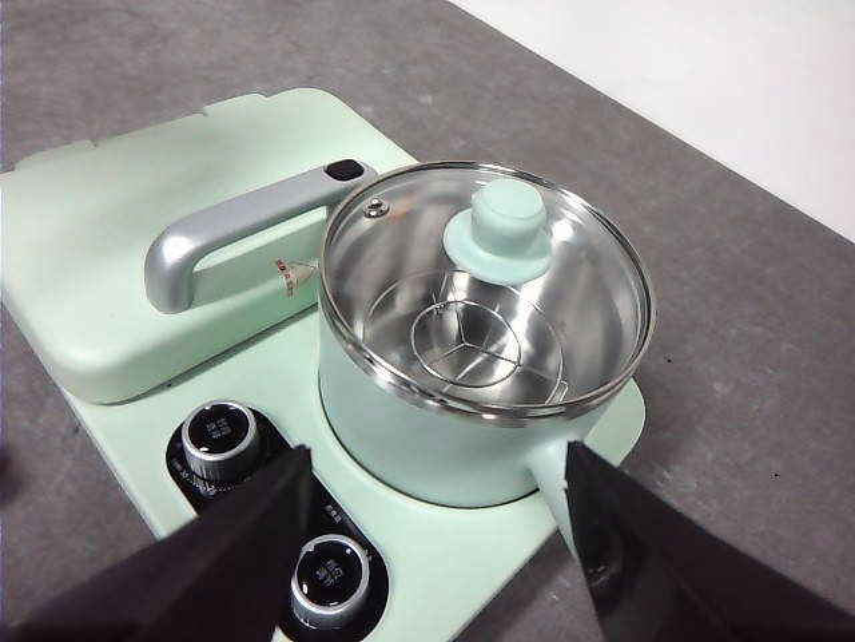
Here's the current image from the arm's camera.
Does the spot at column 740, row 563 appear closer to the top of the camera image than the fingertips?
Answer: No.
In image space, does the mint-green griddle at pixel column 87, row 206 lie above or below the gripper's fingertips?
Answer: In the photo, the mint-green griddle at pixel column 87, row 206 is above the gripper's fingertips.
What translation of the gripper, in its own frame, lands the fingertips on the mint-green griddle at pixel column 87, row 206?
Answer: That's 7.7 inches to the left, 0.3 inches up and 9.2 inches forward.
